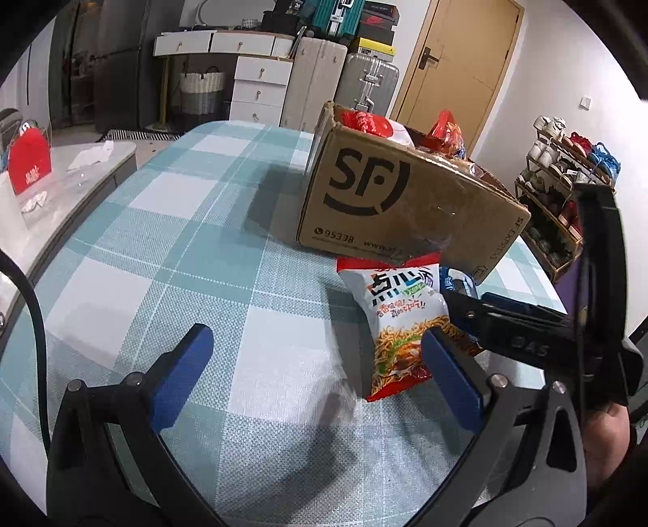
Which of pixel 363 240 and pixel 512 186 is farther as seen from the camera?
pixel 512 186

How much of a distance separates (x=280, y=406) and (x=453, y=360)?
0.316 feet

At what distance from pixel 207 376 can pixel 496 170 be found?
336.6 centimetres

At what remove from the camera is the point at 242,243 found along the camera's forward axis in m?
0.203

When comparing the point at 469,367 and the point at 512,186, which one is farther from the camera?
the point at 512,186

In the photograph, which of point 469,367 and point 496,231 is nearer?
point 469,367

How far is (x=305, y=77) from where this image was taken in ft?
4.499

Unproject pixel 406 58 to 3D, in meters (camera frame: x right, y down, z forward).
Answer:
(0.925, -2.117, 1.861)

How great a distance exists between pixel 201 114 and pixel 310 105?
0.839m

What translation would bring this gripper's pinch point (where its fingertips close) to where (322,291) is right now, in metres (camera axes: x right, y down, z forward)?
(0.003, -0.009, 0.060)

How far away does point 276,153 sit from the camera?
35.5cm

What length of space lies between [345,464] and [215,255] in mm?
174

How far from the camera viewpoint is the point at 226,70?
4.476ft

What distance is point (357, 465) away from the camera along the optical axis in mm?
102

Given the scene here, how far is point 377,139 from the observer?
0.513 ft

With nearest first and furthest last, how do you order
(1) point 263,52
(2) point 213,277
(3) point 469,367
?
1. (3) point 469,367
2. (2) point 213,277
3. (1) point 263,52

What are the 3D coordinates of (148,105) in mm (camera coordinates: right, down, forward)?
(-1375, -1229, 1341)

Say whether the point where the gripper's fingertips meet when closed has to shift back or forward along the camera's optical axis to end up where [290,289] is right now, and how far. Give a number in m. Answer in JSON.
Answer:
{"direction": "forward", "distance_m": 0.051}

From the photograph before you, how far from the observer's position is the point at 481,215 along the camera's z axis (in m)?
0.188

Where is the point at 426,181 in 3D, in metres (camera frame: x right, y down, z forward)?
(0.083, -0.059, 0.173)

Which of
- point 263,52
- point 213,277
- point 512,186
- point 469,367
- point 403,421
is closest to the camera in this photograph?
point 469,367

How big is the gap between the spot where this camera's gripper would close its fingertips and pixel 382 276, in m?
0.060

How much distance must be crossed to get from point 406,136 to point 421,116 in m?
2.819

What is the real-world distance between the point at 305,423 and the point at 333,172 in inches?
6.60

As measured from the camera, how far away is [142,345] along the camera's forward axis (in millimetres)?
116

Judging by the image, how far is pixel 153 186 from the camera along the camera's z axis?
0.738 feet

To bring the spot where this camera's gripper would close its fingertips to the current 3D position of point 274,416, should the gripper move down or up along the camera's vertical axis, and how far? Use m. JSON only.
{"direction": "down", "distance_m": 0.053}
